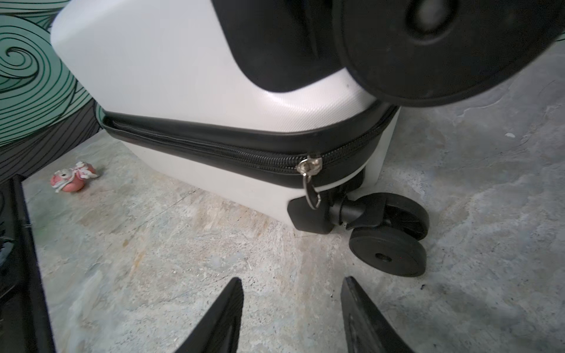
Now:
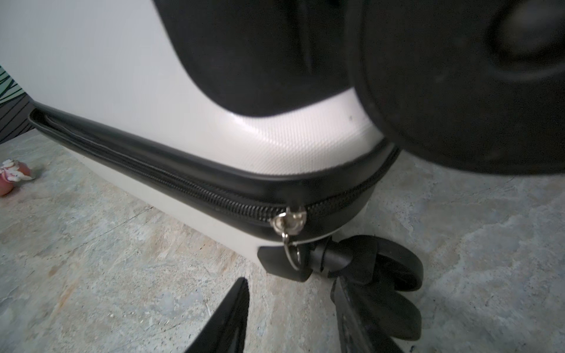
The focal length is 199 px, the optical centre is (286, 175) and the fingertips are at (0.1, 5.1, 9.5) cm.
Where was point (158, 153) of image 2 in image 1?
[210, 132]
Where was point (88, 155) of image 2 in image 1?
[151, 146]
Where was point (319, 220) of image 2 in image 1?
[333, 167]
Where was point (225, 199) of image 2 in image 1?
[263, 158]
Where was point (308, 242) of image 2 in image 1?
[326, 189]
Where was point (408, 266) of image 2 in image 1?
[415, 215]
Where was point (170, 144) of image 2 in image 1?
[222, 122]
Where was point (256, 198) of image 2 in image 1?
[284, 152]
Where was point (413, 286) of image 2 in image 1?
[421, 234]
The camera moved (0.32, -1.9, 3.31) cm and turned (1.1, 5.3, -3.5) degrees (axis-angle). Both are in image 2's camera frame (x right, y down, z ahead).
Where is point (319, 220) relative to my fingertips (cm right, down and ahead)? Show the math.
Match in image 1: (333, 167)
Lens distortion: small, but non-square pixels can throw off triangulation
Depth ≈ 8.8 cm
Right of the camera = (x - centre x) × depth / focal length = (319 - 286) × 8.8 / 199 = 1.5 cm
Down from the camera = (y - centre y) × depth / focal length = (220 - 175) × 8.8 / 199 = 2.0 cm
Offset = (right, down, depth) - fingertips = (1.5, 2.0, 8.8) - (0.1, 5.1, 9.5) = (1.4, -3.1, -0.7) cm
Would closing now pinch that exact spot? no
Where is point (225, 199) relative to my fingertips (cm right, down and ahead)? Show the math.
Match in image 1: (263, 158)
Lens distortion: small, but non-square pixels can throw off triangulation
Depth ≈ 9.3 cm
Right of the camera = (x - centre x) × depth / focal length = (225 - 286) × 9.3 / 199 = -2.9 cm
Down from the camera = (y - centre y) × depth / focal length = (199 - 175) × 9.3 / 199 = 1.1 cm
Offset = (right, down, depth) - fingertips = (-2.9, 1.1, 9.3) - (0.1, 5.1, 9.5) = (-3.0, -4.0, -0.2) cm
Would closing now pinch that exact spot? no
